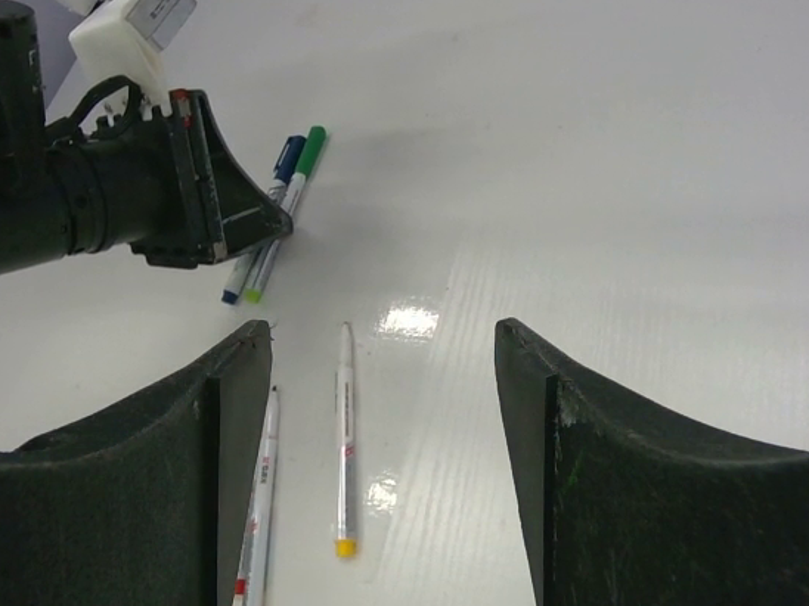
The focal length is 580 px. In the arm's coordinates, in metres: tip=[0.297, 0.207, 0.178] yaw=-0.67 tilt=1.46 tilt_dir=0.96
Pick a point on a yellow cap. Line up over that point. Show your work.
Yellow cap: at (344, 546)
Where the gripper would land: (541, 465)
Gap right in the picture ≈ -0.102 m
Gap up in the picture ≈ -0.031 m
Picture right, in the arm's axes = (cos(yaw), sin(yaw)) = (cos(-0.67), sin(-0.67)) = (0.784, -0.621)
Picture up, in the arm's axes = (-sin(yaw), cos(yaw)) = (0.621, 0.784)
Move = gap right × picture right + gap up × picture up = -0.102 × (0.784, -0.621) + (-0.031) × (0.621, 0.784) = (-0.099, 0.039) m
New position = tip + move = (0.297, 0.207) + (-0.099, 0.039) = (0.198, 0.246) m
Distance to move = √((-0.099)² + 0.039²) = 0.106 m
Already lined up (within 0.02 m)? 0.106 ≥ 0.02, so no
